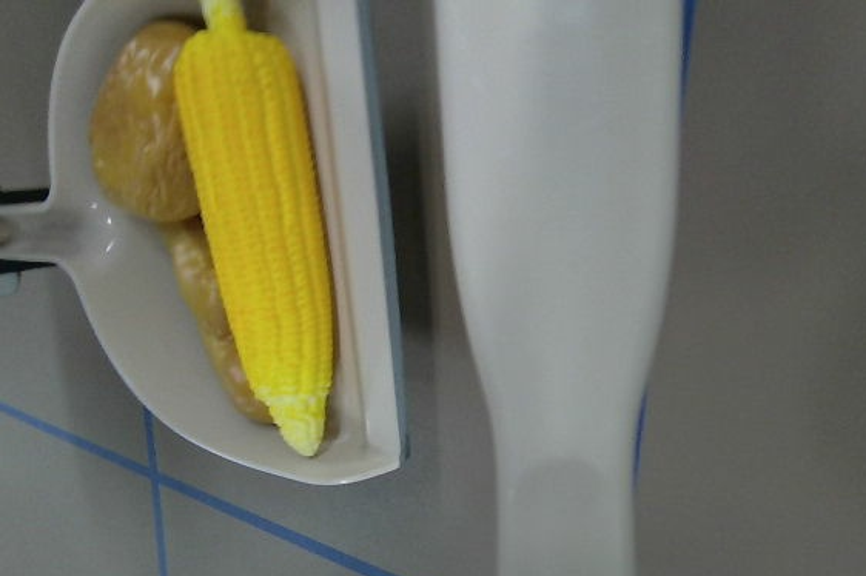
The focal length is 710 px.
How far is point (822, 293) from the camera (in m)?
0.278
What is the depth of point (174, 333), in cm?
38.4
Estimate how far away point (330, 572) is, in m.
0.482
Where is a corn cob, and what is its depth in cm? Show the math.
Pixel: (241, 107)
Edge pixels: (208, 236), (321, 216)
Size in the image = sqrt((321 - 208)^2 + (236 - 216)^2) = 115 px
Actual size ≈ 4.9 cm
Depth = focal length * actual size / size in the image = 710 * 4.9 / 115 = 30.3 cm
